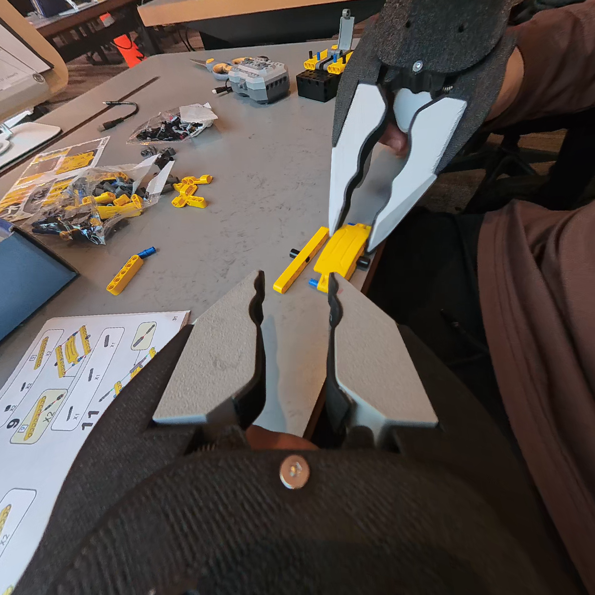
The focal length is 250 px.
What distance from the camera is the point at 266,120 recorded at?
1.158 ft

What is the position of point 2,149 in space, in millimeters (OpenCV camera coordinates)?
(-510, -256, 432)

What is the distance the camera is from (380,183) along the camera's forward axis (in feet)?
0.785

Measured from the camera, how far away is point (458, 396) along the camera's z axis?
69 millimetres

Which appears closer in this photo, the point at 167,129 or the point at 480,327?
the point at 480,327

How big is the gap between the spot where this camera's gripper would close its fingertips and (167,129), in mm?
358

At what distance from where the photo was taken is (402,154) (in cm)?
25.7

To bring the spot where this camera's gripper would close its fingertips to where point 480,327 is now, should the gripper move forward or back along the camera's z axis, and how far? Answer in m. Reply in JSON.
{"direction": "forward", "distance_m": 0.082}

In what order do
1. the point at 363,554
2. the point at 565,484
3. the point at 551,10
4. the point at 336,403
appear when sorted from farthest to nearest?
1. the point at 551,10
2. the point at 565,484
3. the point at 336,403
4. the point at 363,554

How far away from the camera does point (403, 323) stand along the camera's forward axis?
0.841 ft

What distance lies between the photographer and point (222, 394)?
6.9 centimetres

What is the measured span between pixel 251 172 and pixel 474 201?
2.070 ft

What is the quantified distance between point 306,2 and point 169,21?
1.202 ft

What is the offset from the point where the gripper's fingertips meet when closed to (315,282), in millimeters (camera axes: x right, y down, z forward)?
(14, 4, 32)

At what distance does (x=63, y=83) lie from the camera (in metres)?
0.422

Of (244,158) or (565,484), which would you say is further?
(244,158)

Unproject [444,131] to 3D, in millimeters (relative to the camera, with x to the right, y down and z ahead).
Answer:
(90, -102, 153)

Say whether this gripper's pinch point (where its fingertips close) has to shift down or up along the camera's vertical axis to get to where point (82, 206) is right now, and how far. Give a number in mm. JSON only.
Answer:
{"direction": "up", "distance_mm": 81}

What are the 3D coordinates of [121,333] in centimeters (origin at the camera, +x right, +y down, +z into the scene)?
(-13.4, 2.7, 19.0)

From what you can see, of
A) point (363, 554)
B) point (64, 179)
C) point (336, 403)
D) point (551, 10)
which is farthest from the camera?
point (64, 179)

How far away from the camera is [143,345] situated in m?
0.180

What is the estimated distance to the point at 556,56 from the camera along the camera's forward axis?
0.684ft

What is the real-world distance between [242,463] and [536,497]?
239mm

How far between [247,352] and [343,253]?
0.126 meters

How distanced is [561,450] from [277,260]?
23.5 centimetres

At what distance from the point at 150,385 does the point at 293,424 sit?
0.300 feet

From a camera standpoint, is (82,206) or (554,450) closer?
(554,450)
